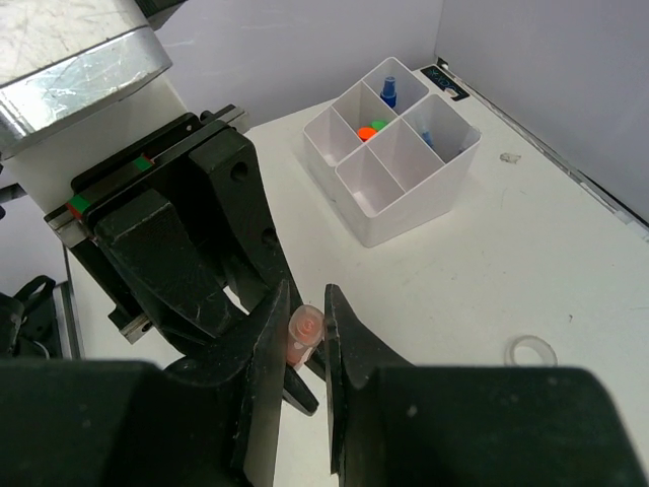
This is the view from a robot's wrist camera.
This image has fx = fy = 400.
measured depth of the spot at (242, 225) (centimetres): 15
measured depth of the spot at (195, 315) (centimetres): 14
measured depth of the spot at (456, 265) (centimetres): 50
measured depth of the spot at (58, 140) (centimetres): 11
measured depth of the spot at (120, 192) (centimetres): 12
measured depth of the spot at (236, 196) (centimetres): 14
